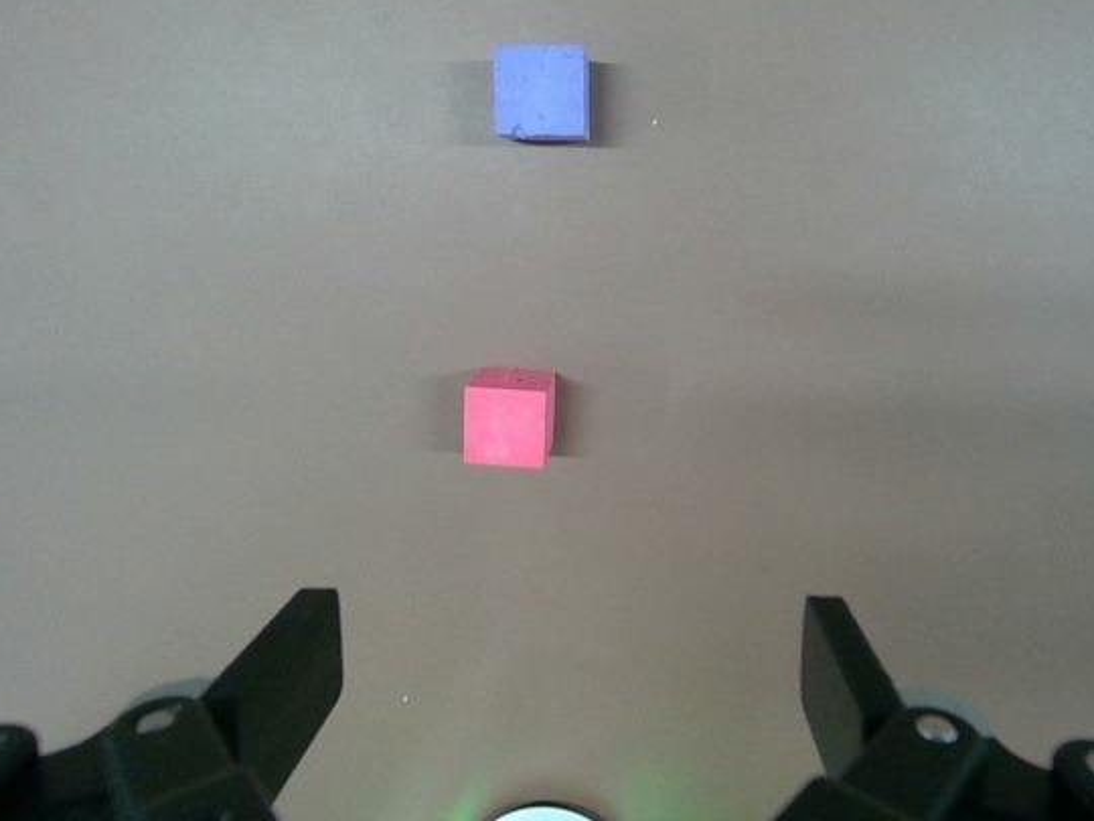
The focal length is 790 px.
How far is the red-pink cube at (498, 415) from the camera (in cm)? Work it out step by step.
Actual span ≈ 6.4 cm
Endpoints: (465, 414), (552, 419)
Span in pixels = √((552 − 465)² + (419 − 414)²) = 87 px
Distance = focal length × actual span / span in pixels = 790 × 6.4 / 87 = 58.1 cm
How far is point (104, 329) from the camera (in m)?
0.625
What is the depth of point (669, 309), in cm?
61.3
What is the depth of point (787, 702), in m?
0.676
